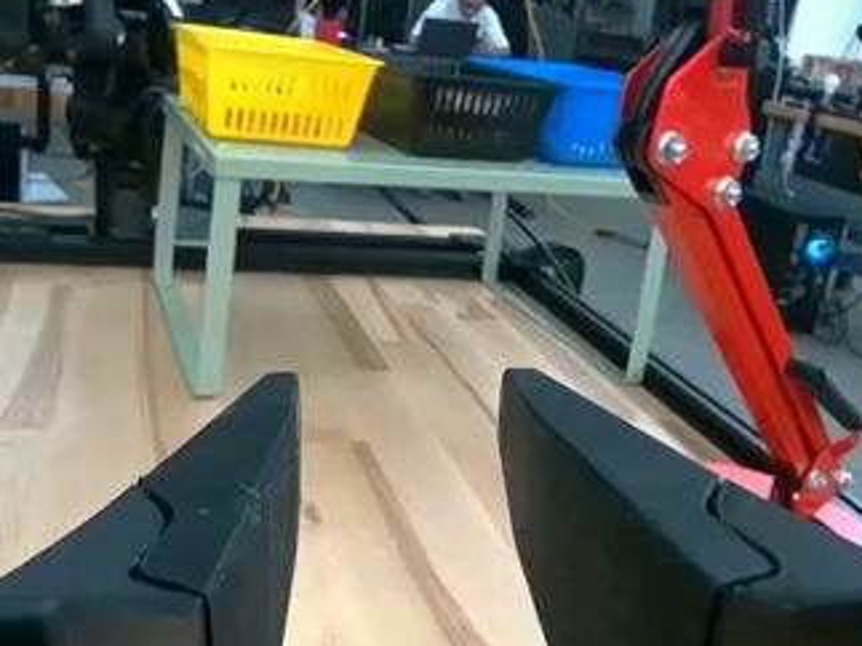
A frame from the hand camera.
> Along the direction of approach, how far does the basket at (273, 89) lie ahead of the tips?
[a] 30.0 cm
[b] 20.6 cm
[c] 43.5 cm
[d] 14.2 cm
c
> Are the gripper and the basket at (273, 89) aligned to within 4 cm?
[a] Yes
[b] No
b
